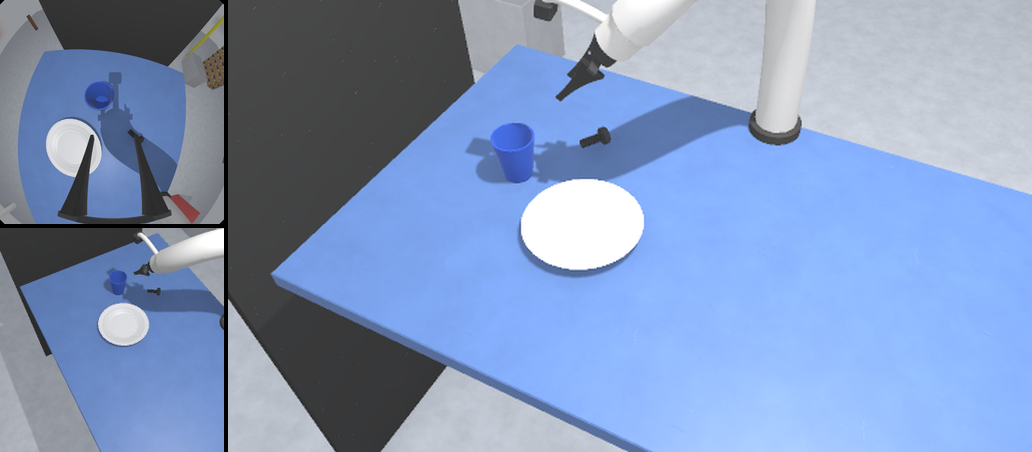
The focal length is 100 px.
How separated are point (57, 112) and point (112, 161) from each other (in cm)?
23.6

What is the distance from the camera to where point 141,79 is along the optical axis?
12.25 inches

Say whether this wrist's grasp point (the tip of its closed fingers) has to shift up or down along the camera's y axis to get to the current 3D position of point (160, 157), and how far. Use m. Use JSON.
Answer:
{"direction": "down", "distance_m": 0.125}

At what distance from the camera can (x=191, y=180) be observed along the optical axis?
1.016m

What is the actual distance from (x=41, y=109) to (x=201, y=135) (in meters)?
2.061

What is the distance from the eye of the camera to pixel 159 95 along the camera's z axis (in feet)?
1.000

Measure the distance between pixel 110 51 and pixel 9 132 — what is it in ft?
7.015

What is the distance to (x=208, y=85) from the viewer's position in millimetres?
1261

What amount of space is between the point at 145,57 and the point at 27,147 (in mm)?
739

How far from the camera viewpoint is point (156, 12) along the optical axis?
0.624 ft

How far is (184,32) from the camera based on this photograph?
0.221 meters

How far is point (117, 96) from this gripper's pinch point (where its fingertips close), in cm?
19.9

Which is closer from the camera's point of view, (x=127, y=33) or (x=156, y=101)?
(x=156, y=101)

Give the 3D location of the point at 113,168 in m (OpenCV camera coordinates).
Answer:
(0.004, 0.176, 0.267)

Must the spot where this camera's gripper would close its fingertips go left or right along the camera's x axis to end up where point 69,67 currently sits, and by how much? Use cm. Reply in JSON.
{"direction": "left", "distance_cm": 16.0}

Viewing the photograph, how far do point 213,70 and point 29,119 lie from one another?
2.680 m

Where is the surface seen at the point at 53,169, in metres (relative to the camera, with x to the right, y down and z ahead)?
(-0.208, 0.204, 0.257)

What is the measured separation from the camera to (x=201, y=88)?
49.84 inches

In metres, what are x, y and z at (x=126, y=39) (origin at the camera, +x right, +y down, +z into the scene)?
(0.074, -0.356, 0.381)

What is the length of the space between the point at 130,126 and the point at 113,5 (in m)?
0.452

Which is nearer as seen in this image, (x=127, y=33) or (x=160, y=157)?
(x=160, y=157)

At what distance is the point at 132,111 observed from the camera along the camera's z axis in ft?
0.964

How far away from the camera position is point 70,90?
0.978ft

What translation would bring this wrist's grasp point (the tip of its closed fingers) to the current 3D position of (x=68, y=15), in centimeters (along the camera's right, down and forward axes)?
(-19.6, -45.8, 12.1)
